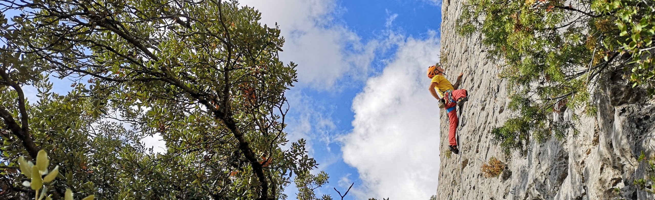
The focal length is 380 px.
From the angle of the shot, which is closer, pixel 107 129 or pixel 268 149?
pixel 268 149

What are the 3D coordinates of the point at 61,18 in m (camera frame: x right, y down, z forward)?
(-3.28, -1.01, 4.66)

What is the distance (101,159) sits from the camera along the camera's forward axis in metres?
5.11

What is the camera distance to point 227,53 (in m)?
5.43

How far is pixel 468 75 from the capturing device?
42.1 feet

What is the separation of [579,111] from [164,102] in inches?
248

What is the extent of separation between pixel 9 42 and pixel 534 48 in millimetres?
6322

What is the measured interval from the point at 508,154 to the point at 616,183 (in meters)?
1.37

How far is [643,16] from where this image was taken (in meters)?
3.88

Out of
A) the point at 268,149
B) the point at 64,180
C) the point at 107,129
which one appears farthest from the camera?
the point at 107,129

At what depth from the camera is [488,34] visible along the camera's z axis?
17.6 feet

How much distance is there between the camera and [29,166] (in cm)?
128

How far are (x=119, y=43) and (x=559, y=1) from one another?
557 cm

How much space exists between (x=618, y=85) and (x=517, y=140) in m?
1.49

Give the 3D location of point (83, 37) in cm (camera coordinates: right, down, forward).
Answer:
(-344, -88, 533)

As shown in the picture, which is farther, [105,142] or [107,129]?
[107,129]

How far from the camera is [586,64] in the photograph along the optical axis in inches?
190

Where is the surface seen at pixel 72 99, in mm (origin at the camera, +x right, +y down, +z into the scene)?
(-3325, -8, 4918)

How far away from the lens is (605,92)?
17.0 feet

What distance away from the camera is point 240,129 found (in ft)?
18.9

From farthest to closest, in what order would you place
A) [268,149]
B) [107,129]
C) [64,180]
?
[107,129], [268,149], [64,180]

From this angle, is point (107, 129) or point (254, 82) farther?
point (107, 129)

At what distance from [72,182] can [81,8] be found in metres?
2.45
